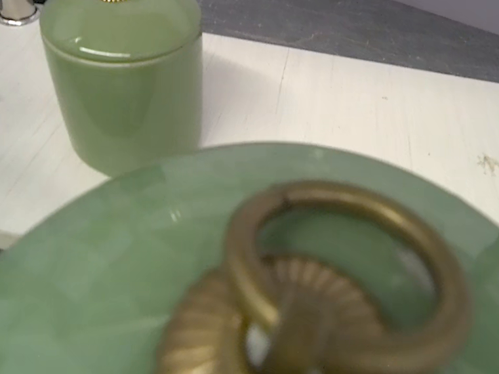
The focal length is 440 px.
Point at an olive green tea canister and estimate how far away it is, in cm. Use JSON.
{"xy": [122, 22], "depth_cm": 19.3}
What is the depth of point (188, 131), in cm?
23.8
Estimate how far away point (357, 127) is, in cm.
29.3
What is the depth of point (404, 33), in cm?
52.3
